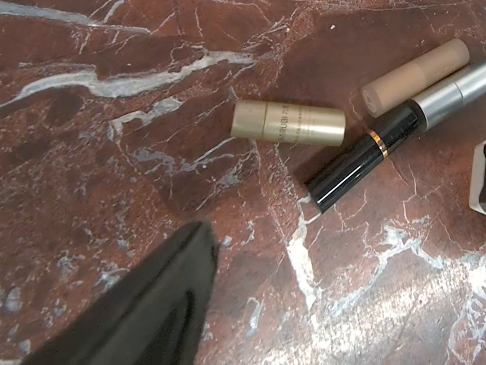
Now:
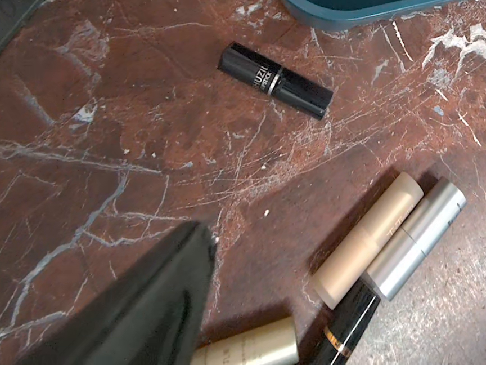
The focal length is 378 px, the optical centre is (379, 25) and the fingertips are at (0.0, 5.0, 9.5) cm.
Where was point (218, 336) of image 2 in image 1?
[275, 100]
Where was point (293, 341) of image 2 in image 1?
[343, 126]
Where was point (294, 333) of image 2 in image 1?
[344, 120]
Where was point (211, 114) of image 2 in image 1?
out of view
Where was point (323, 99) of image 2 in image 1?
out of view
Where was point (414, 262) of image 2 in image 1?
[456, 107]
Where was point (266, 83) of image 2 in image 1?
out of view
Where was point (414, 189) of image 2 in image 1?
[464, 52]
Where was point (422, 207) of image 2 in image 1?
[468, 68]
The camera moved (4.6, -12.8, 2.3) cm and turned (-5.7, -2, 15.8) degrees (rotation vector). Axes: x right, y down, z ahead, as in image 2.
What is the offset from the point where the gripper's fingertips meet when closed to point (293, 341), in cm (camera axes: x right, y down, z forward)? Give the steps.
In image 1: (343, 126)
Lens distortion: small
Without the rotation = (343, 126) rotated by (5.7, 2, -15.8) degrees = (380, 91)
Disparity in y = 91 - 341 = -250 px
Pixels from centre = 91 - 25 = 66 px
Depth = (focal length × move down - pixels from centre × move ahead) / disparity = (378 × (-12.8) - 66 × 2.3) / (-250) = (-4838.4 - 151.8) / (-250) = -4990.2 / (-250) = 20.0 cm
Right of the camera ≈ -4.6 cm
Down from the camera ≈ 15.7 cm
From the fingertips = (right, down, depth) - fingertips = (-4.6, 15.7, 20.0) - (0.0, 5.0, 9.5) = (-4.6, 10.7, 10.5) cm
Between the fingers? no
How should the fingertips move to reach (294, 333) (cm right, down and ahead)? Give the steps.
In image 1: (344, 120)
Lens distortion: small
Without the rotation = (344, 120) rotated by (5.7, 2, -15.8) degrees = (379, 85)
Disparity in y = 85 - 333 = -248 px
Pixels from centre = 85 - 25 = 60 px
Depth = (focal length × move down - pixels from centre × move ahead) / disparity = (378 × (-12.8) - 60 × 2.3) / (-248) = (-4838.4 - 138) / (-248) = -4976.4 / (-248) = 20.1 cm
Right of the camera ≈ -4.5 cm
Down from the camera ≈ 15.3 cm
From the fingertips = (right, down, depth) - fingertips = (-4.5, 15.3, 20.1) - (0.0, 5.0, 9.5) = (-4.5, 10.3, 10.6) cm
Between the fingers? no
